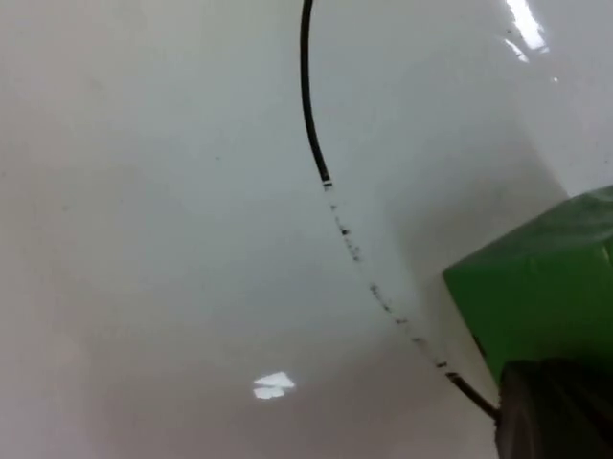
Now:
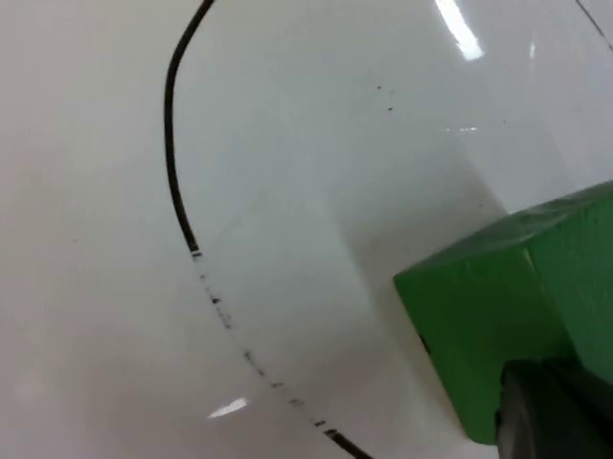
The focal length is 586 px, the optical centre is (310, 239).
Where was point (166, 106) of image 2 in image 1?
[304, 33]
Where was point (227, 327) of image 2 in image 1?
[355, 259]
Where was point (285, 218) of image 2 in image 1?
[414, 156]
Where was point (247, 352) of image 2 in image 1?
[373, 286]
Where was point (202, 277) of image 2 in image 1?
[332, 208]
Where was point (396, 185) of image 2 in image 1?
[525, 131]
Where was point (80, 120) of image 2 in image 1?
[223, 41]
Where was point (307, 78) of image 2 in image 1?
[441, 15]
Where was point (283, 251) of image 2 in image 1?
[410, 188]
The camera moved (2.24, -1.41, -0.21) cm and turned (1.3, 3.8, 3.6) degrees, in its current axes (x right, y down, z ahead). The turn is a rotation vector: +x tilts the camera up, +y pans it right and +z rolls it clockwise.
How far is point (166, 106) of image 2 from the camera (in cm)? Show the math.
In image 1: (304, 33)
Lens distortion: small
With the camera's turn undone = (304, 33) rotated by (-1.3, -3.8, -3.6) degrees = (253, 49)
Disparity in x = 253 - 166 = 87 px
Pixels from centre = 253 - 310 = -57 px
Depth = (focal length · move right - pixels from centre · move ahead) / disparity = (586 · 2.24 - (-57) · (-0.21)) / 87 = (1312.64 - 11.97) / 87 = 1300.67 / 87 = 15.0 cm
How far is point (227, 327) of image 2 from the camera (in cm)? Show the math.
In image 1: (355, 259)
Lens distortion: small
With the camera's turn undone = (355, 259) rotated by (-1.3, -3.8, -3.6) degrees = (318, 271)
Disparity in x = 318 - 227 = 91 px
Pixels from centre = 318 - 310 = 8 px
Depth = (focal length · move right - pixels from centre · move ahead) / disparity = (586 · 2.24 - 8 · (-0.21)) / 91 = (1312.64 - (-1.68)) / 91 = 1314.32 / 91 = 14.4 cm
